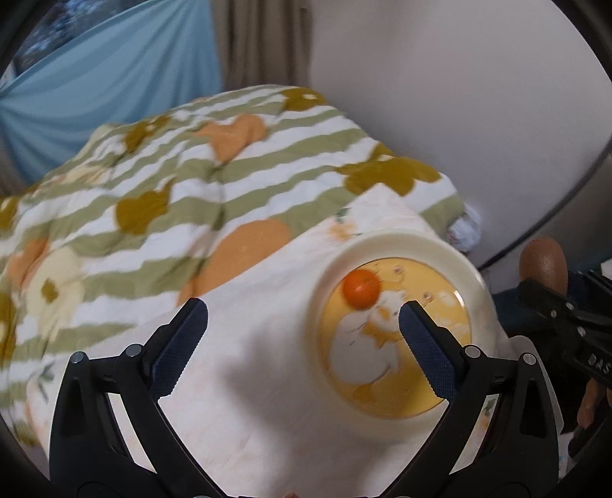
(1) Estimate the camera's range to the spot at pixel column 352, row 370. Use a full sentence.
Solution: The camera sees the spot at pixel column 352, row 370 at a depth of 17.3 cm.
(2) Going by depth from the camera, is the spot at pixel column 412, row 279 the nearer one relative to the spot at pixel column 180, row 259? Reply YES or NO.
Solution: YES
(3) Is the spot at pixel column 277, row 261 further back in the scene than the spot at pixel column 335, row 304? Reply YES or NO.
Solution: YES
